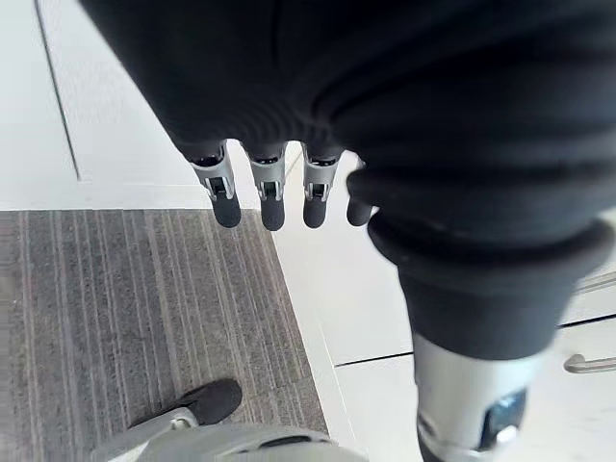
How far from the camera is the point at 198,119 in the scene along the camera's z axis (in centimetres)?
8.3

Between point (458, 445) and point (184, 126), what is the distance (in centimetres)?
12.4

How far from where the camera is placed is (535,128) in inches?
1.80

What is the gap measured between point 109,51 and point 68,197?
36.1 cm

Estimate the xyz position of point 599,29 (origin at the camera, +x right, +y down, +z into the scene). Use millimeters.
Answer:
(42, -31, 42)

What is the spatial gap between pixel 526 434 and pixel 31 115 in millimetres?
669

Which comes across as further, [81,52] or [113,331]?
[113,331]

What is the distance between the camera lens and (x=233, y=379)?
1.927ft

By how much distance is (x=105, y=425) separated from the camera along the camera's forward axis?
0.474 m

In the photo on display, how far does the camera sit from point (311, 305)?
2.124ft

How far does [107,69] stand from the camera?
0.315 metres

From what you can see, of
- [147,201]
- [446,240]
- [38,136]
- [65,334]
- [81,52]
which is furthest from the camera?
[147,201]

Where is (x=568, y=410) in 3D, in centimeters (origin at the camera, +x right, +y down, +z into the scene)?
(24.3, 16.5, 27.9)

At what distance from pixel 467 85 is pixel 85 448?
65.9 centimetres

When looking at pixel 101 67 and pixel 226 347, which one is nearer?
pixel 101 67

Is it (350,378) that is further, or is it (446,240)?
(350,378)

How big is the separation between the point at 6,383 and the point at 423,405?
0.643 metres

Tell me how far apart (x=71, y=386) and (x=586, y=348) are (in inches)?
27.22

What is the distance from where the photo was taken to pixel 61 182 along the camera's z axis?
48.8 centimetres

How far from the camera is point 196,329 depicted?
0.597 meters

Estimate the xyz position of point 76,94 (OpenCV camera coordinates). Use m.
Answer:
(-0.273, -0.165, 0.334)

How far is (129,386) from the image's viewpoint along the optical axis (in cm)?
50.9

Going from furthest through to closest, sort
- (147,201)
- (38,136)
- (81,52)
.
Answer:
(147,201) > (38,136) > (81,52)
